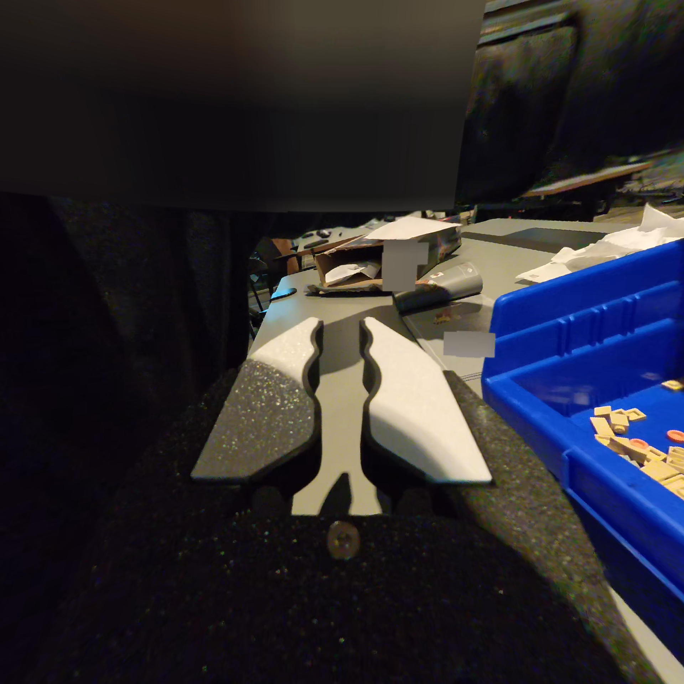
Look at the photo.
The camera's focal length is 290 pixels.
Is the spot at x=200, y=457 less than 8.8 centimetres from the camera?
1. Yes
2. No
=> 1.
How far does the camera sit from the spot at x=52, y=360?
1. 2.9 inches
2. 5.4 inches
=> 2.
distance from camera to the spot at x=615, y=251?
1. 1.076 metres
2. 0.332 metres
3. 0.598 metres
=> 2.
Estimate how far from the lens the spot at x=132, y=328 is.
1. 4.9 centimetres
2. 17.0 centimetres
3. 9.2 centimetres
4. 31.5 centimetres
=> 2.
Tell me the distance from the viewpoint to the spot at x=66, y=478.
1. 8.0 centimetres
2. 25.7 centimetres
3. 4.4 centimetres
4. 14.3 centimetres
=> 4.
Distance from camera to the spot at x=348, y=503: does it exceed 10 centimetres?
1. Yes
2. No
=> 1.
